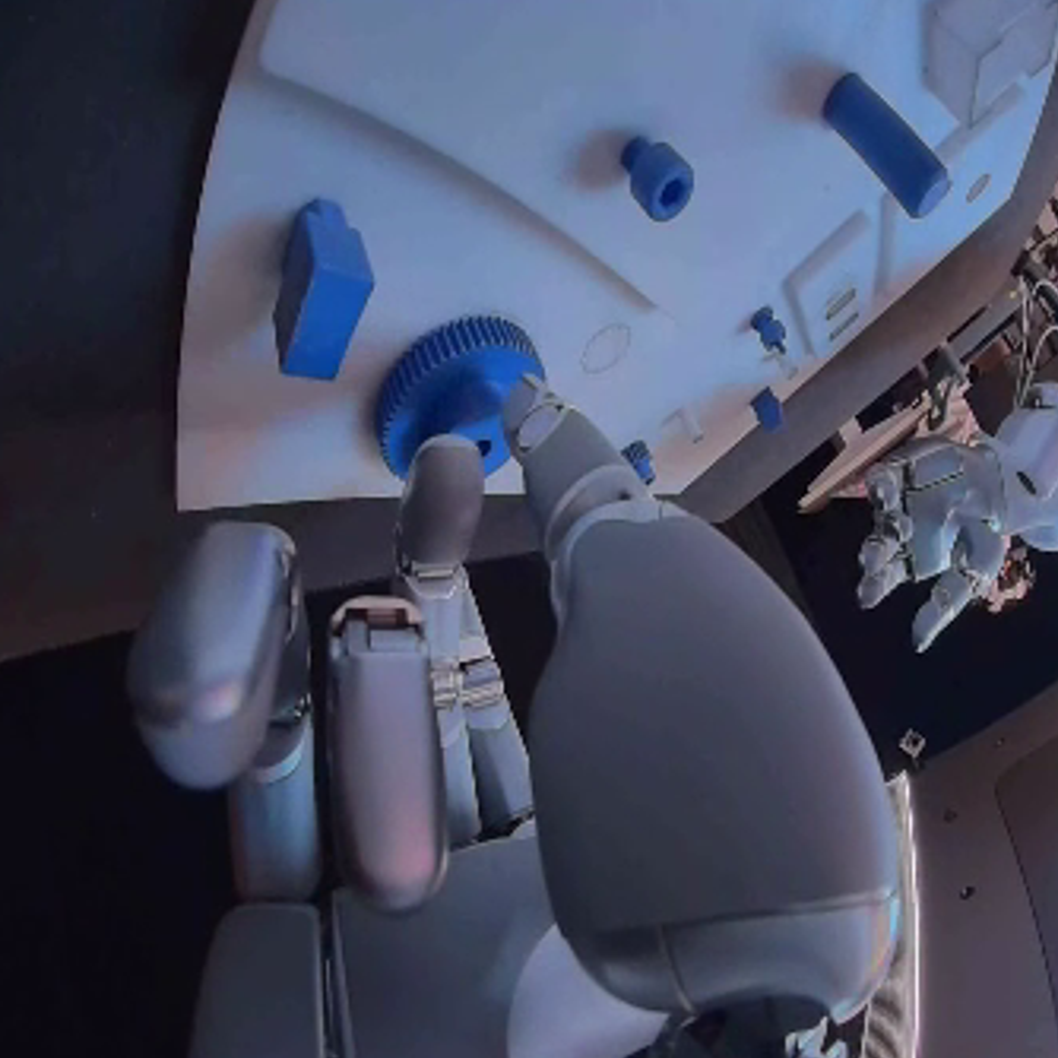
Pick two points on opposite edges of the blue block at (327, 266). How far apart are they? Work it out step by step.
Actual size ≈ 3.1 cm
Endpoints: (312, 379), (336, 204)
Size in pixels = sqrt((336 - 312)^2 + (379 - 204)^2) = 177 px
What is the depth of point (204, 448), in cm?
9.9
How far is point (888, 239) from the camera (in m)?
0.161
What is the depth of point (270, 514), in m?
0.138
